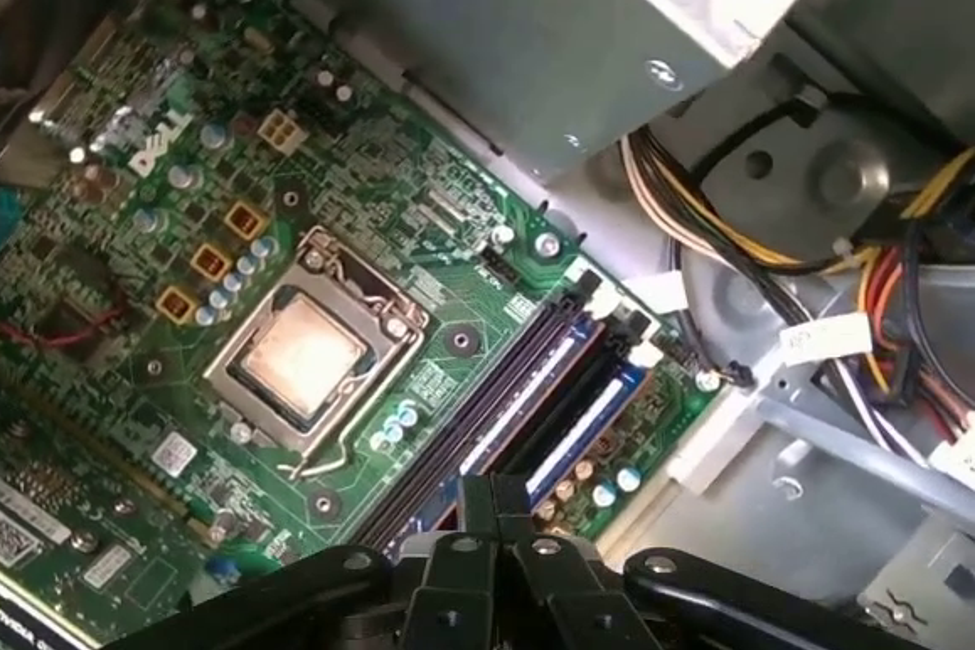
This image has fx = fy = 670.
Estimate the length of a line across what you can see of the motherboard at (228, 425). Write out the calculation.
Physical span ≈ 17.7 cm
Opposite edges: (57, 631), (460, 149)
Span in pixels = √((460 - 57)² + (631 - 149)²) = 628 px
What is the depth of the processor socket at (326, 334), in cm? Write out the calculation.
Physical span ≈ 6.6 cm
Opposite edges: (254, 423), (377, 273)
Span in pixels = √((377 - 254)² + (423 - 273)²) = 194 px
Depth = focal length × physical span / span in pixels = 670 × 6.6 / 194 = 22.8 cm
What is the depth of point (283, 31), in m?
0.22
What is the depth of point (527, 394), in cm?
20.9
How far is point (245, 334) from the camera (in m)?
0.22
